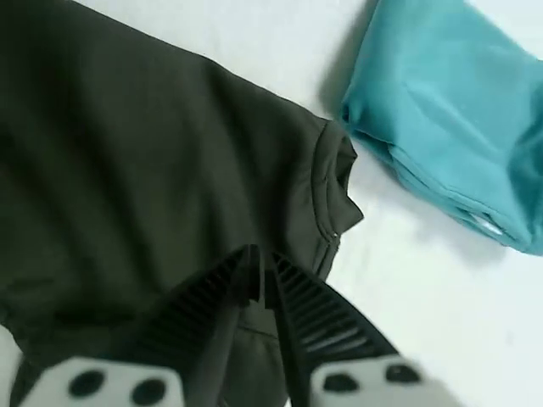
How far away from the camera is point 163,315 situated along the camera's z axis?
3.75 inches

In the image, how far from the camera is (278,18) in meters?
0.228

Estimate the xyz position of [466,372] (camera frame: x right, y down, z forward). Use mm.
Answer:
(119, 108, 245)

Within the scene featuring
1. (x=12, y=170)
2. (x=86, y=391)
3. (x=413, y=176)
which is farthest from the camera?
(x=413, y=176)

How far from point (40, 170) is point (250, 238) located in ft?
0.349

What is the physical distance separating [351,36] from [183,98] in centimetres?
11.5

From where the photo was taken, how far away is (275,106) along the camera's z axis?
0.209 m

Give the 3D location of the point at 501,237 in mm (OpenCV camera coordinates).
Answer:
(135, 21, 234)

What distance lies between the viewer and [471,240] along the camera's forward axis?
0.255 meters

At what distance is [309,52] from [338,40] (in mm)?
23

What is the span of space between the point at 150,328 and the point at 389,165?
0.186 metres

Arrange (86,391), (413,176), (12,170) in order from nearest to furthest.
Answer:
(86,391) < (12,170) < (413,176)

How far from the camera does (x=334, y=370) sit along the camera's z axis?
7.6 cm

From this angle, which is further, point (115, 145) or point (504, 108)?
point (504, 108)

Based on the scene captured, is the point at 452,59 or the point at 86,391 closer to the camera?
the point at 86,391

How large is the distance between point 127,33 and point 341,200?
143 mm

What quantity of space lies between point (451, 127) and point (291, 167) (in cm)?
9.7

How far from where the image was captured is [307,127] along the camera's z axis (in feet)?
0.693

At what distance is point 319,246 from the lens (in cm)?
21.5

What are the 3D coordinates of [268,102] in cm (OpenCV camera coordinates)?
(-0.6, -5.6, 20.9)

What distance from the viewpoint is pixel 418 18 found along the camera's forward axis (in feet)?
0.744

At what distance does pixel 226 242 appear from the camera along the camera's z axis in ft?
0.667

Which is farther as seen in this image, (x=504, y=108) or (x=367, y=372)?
(x=504, y=108)
